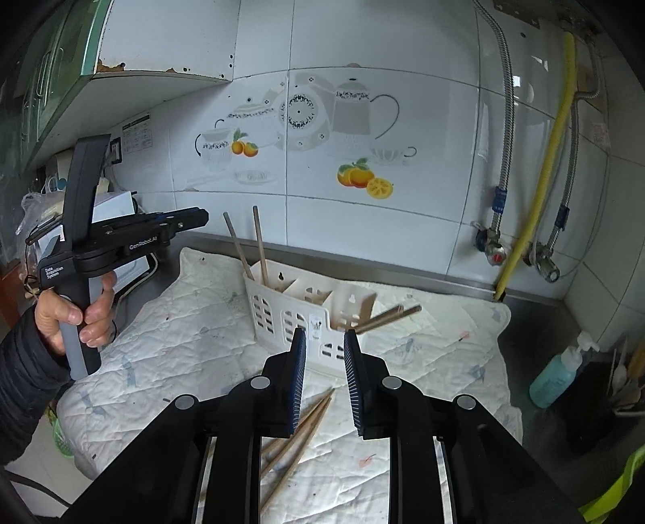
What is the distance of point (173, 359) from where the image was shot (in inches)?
14.55

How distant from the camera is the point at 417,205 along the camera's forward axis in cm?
39.8

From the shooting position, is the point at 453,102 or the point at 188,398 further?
the point at 453,102

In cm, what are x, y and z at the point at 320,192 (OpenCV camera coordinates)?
(-0.3, -15.0, 44.0)

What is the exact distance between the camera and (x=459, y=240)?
0.401 m

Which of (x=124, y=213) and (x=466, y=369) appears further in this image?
(x=124, y=213)

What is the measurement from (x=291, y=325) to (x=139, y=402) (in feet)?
0.968

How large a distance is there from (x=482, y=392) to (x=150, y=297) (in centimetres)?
76.8

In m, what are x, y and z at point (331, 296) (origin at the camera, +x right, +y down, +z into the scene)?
(0.015, 0.033, 0.362)

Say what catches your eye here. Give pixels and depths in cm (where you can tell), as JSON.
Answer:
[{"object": "soap bottle", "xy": [558, 375]}, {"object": "white caddy", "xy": [298, 310], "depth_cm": 32.7}]

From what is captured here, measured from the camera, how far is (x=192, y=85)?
329 mm

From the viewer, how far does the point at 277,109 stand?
376mm

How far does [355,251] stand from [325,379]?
0.806 ft

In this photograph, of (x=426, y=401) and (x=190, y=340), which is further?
(x=190, y=340)

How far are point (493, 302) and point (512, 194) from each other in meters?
0.207

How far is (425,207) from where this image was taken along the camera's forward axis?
0.394 m

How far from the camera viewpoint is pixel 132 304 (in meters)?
0.502

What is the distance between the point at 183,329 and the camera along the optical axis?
0.435 metres
